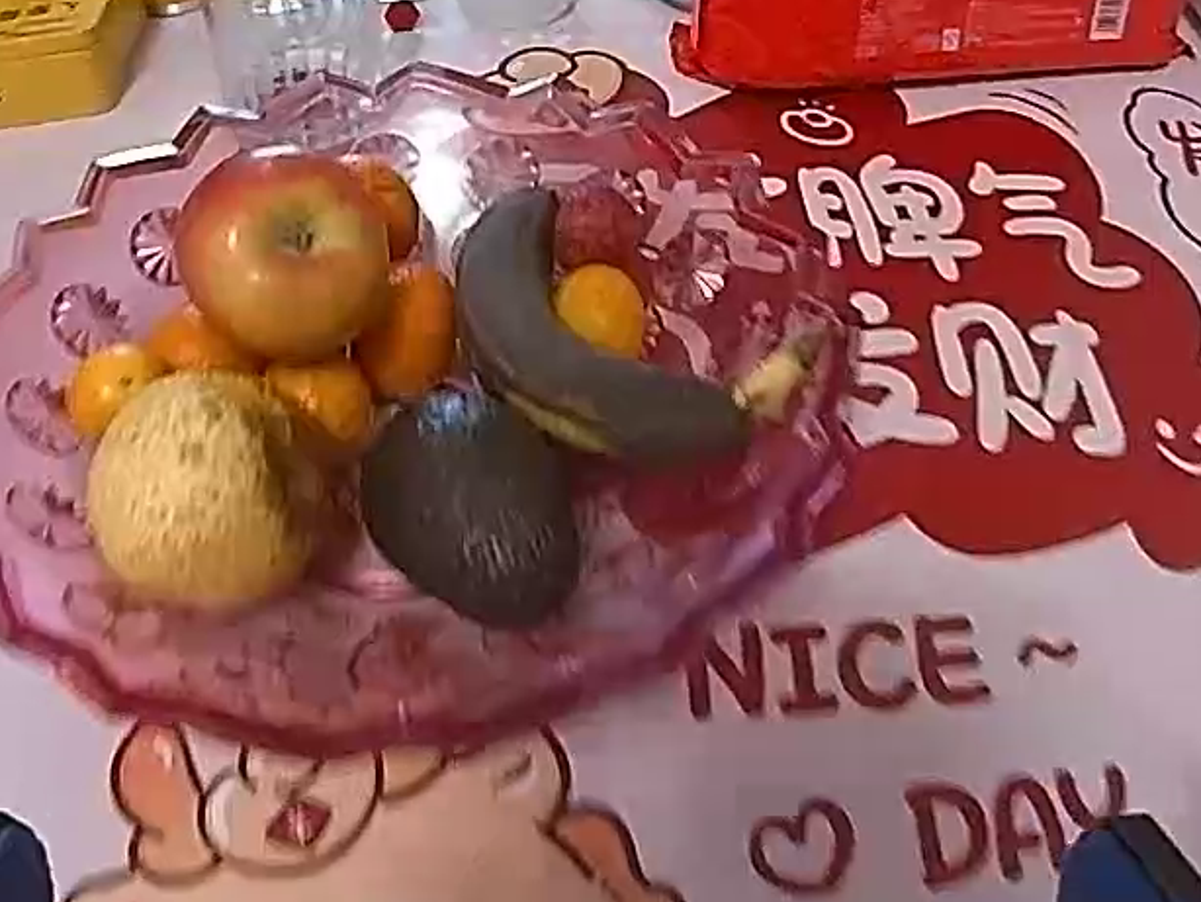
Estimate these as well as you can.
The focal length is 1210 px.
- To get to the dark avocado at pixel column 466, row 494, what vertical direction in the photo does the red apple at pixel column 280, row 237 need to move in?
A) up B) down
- B
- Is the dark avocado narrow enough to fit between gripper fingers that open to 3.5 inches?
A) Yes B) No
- A
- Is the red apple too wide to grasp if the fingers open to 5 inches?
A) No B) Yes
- A
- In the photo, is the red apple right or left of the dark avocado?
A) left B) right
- A
